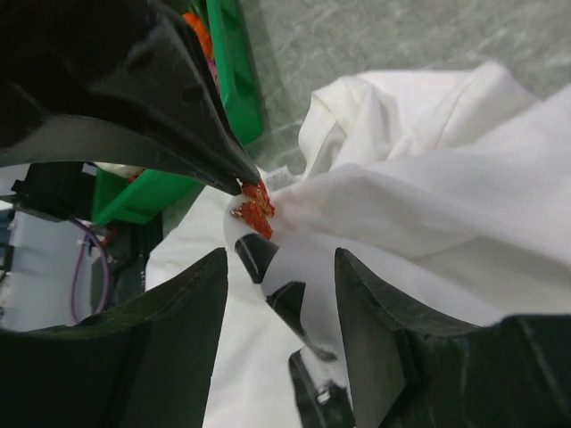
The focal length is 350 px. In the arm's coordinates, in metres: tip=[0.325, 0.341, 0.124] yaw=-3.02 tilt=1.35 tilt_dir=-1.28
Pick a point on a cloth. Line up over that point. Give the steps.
Cloth: at (437, 177)
Going straight down, the gripper lands at: (279, 255)
Gap right in the picture ≈ 0.051 m
Gap up in the picture ≈ 0.055 m
Picture right, in the arm's axes = (cos(yaw), sin(yaw)) = (cos(-3.02), sin(-3.02)) = (-0.993, -0.121)
Picture up, in the arm's axes = (-sin(yaw), cos(yaw)) = (0.121, -0.993)
Move = gap right × picture right + gap up × picture up = 0.051 × (-0.993, -0.121) + 0.055 × (0.121, -0.993) = (-0.044, -0.061) m
Goal = tip + move = (0.325, 0.341) + (-0.044, -0.061) = (0.281, 0.280) m
Distance to move = √((-0.044)² + (-0.061)²) = 0.075 m
Already lined up (within 0.02 m)? 0.075 ≥ 0.02, so no
